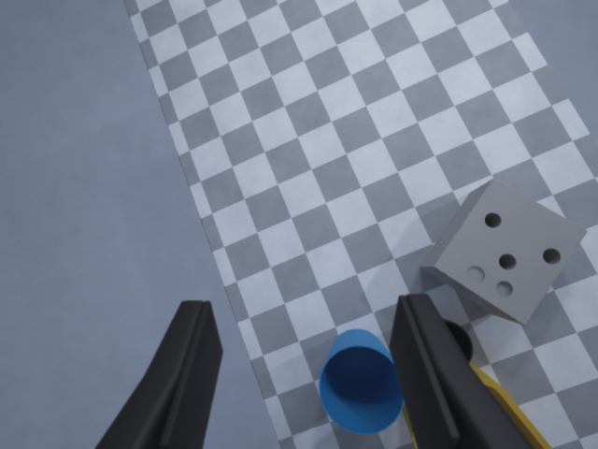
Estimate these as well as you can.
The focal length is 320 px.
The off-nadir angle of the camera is 11 degrees.
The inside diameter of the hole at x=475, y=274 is 0.019 meters.
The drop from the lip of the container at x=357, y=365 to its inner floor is 0.105 meters.
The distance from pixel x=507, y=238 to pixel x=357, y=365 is 0.240 meters.
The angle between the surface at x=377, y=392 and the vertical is 3 degrees.
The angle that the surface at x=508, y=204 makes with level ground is 0 degrees.
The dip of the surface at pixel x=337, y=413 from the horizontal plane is 88 degrees.
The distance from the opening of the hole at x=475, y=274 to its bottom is 0.003 meters.
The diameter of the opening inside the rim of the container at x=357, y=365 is 0.082 meters.
